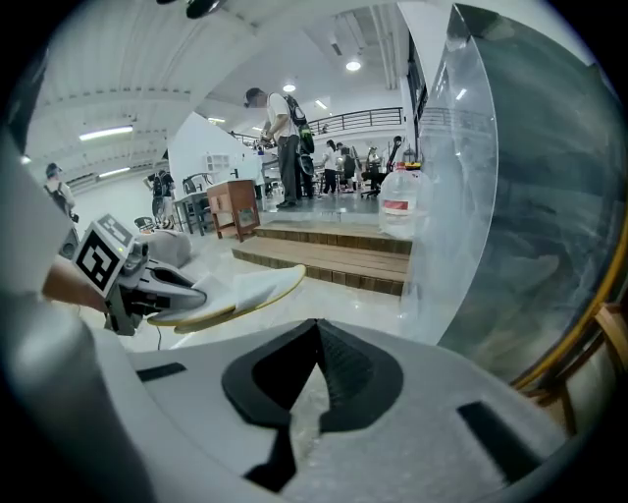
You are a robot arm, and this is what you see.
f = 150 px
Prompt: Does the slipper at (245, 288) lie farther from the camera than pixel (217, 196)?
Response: No

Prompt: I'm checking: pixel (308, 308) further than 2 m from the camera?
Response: No

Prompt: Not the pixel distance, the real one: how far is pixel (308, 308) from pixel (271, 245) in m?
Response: About 0.79 m

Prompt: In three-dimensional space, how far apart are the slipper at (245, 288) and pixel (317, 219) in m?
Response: About 1.42 m

